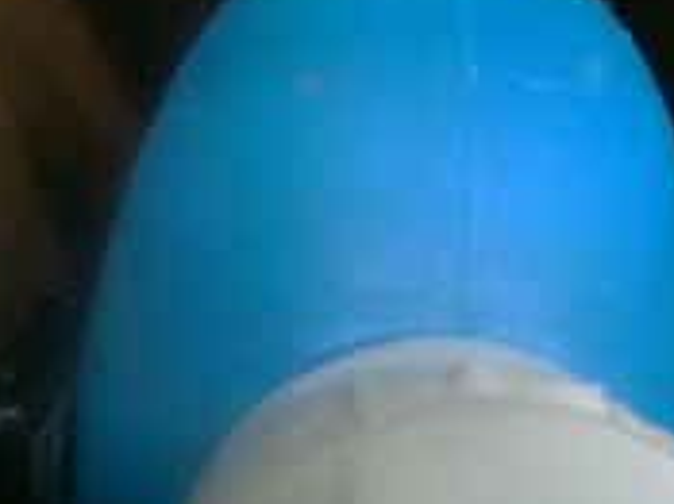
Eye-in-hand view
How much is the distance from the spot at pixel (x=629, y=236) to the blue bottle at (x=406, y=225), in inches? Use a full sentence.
Measured in 3D, the distance from the spot at pixel (x=629, y=236) to the blue bottle at (x=406, y=225) is 0.9 inches.
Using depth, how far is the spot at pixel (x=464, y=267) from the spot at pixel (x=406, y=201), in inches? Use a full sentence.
Measured in 3D, the distance from the spot at pixel (x=464, y=267) to the spot at pixel (x=406, y=201) is 0.3 inches.
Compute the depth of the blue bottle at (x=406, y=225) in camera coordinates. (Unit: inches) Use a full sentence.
The estimated depth of the blue bottle at (x=406, y=225) from the camera is 2.8 inches.
